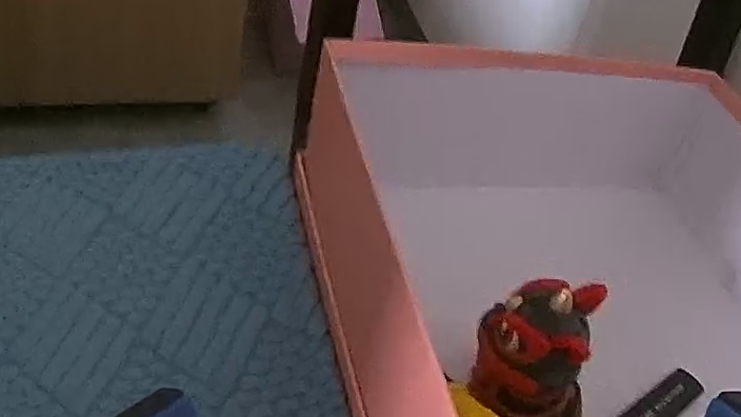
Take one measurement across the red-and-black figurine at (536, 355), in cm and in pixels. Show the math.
True span ≈ 5.8 cm
Endpoints: (476, 344), (584, 365)
Apparent span = √((584 − 476)² + (365 − 344)²) = 110 px
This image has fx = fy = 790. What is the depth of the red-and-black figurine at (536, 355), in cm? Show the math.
Distance from the camera = focal length × true span ÷ apparent span = 790 × 5.8 ÷ 110 = 41.7 cm
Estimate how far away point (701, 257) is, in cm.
59.6
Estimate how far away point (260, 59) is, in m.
1.329
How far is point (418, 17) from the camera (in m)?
1.449
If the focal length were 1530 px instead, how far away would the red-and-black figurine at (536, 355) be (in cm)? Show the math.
Distance from the camera = focal length × true span ÷ apparent span = 1530 × 5.8 ÷ 110 = 80.7 cm
